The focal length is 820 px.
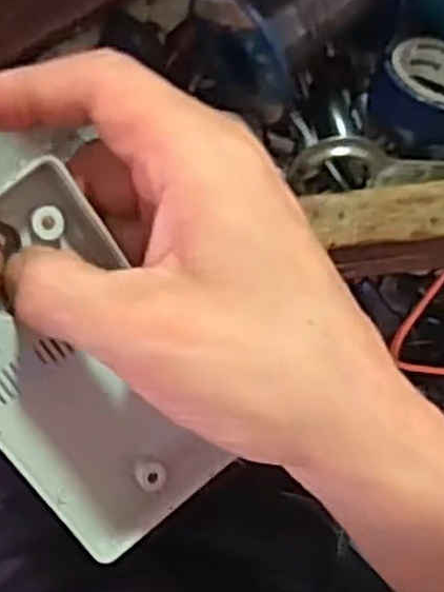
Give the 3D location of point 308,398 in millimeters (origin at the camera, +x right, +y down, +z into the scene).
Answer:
(22, 27, 216)

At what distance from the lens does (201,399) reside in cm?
21.5

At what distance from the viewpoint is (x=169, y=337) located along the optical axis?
0.210m

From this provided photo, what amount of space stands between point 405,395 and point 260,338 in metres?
0.049

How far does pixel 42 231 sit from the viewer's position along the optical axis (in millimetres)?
247

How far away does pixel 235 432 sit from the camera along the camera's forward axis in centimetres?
21.8

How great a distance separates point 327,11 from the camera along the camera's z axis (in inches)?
14.89

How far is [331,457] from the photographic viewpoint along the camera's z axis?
0.719ft

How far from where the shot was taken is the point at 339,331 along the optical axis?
0.226m

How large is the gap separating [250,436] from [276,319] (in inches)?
1.24

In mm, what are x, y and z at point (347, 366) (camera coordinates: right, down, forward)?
(33, 19, 223)

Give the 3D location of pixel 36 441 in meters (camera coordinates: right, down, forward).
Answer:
(-0.060, 0.047, 0.259)

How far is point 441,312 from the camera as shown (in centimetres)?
99.0

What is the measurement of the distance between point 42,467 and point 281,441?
3.44 inches

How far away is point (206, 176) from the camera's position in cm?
22.4
